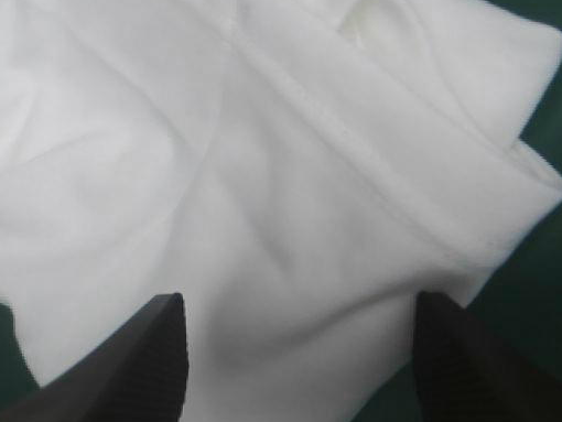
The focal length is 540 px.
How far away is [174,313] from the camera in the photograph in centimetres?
11.2

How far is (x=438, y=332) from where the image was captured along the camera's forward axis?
0.10 metres

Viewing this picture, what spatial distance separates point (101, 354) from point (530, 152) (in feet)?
0.33

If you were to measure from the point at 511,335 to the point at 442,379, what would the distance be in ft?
0.12

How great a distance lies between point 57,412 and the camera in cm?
7.6

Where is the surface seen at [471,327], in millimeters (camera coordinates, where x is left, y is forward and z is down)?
(-34, 100, 21)

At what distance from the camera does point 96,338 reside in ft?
0.66

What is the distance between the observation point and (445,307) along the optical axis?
108 millimetres

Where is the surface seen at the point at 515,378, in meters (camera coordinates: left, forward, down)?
(-0.035, 0.083, 0.025)

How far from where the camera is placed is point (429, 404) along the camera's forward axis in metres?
0.11

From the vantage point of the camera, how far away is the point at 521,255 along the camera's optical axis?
128 millimetres

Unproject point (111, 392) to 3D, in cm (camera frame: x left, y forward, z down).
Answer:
(2.5, 8.2, 2.7)

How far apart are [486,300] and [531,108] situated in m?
0.05

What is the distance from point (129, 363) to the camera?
90mm

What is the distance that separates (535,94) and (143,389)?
0.10 meters

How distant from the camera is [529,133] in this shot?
0.409 feet
